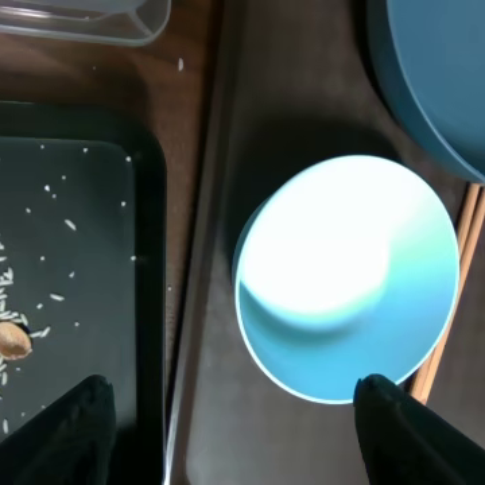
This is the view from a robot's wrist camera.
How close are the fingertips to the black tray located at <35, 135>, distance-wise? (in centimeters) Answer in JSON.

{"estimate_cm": 16.2}

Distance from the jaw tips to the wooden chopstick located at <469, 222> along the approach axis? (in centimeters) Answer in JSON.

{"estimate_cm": 18.0}

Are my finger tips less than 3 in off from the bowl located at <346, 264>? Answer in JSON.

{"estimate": false}

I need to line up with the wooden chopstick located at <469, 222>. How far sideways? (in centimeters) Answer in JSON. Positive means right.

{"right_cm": 14.9}

